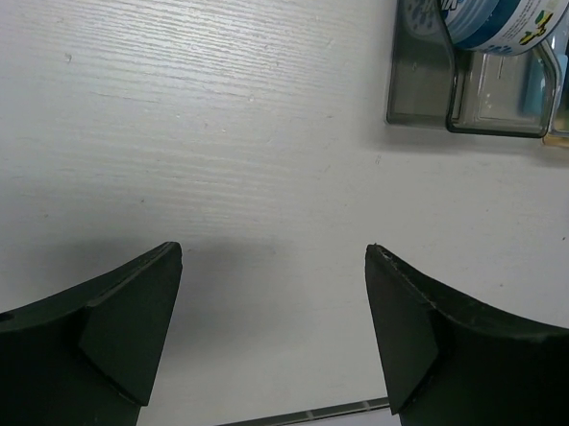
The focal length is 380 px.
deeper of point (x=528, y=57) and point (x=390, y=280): point (x=528, y=57)
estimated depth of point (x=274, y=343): 27 cm
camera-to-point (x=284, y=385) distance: 29 cm
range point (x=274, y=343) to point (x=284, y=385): 4 cm
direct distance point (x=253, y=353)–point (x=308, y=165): 14 cm
